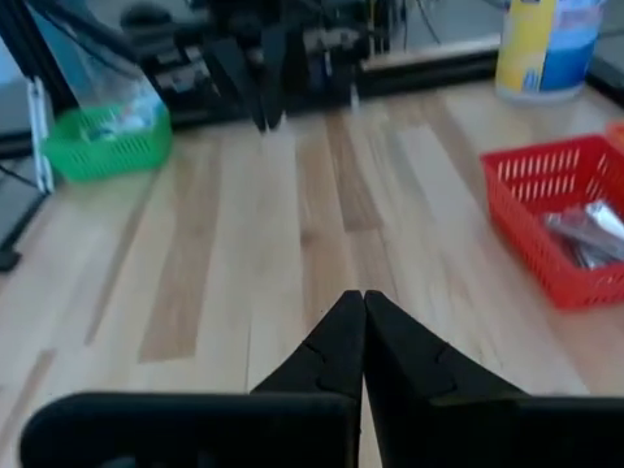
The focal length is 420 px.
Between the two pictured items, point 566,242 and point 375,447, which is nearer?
point 375,447

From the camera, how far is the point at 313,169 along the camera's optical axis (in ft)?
1.640

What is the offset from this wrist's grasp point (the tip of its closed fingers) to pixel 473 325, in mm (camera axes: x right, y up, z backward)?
(105, -48, -195)

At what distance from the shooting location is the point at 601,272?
26.3 cm

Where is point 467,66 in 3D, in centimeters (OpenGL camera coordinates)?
(23.2, 24.9, -62.0)

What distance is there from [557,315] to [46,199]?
1.905 ft

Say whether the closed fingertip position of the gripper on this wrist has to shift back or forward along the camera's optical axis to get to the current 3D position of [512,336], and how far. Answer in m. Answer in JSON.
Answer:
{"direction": "forward", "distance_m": 0.184}

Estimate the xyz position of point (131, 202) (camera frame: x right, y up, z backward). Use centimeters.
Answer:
(-21.4, 3.8, -50.6)

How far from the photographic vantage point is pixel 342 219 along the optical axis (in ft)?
1.383

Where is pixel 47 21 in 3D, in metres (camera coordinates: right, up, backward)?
(-0.347, 0.279, -0.559)

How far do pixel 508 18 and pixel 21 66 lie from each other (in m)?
0.629

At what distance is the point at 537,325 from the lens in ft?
0.970

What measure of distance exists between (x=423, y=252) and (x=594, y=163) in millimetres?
176

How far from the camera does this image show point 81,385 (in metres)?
0.319

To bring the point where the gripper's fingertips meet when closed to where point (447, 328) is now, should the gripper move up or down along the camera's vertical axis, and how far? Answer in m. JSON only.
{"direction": "down", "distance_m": 0.050}

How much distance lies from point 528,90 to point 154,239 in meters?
0.487

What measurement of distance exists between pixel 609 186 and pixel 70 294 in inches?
19.60

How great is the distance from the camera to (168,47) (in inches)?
13.15

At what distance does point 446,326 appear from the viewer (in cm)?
30.7

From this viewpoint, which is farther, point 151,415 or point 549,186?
point 549,186

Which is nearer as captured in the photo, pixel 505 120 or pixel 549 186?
pixel 549 186

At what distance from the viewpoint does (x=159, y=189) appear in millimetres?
520

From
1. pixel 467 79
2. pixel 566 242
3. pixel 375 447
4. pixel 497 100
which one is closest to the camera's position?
pixel 375 447

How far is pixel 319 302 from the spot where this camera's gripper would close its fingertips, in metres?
0.239

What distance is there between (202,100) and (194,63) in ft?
0.996

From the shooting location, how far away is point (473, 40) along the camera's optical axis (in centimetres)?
73.2

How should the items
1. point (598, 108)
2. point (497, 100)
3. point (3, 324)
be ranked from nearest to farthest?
point (3, 324), point (598, 108), point (497, 100)
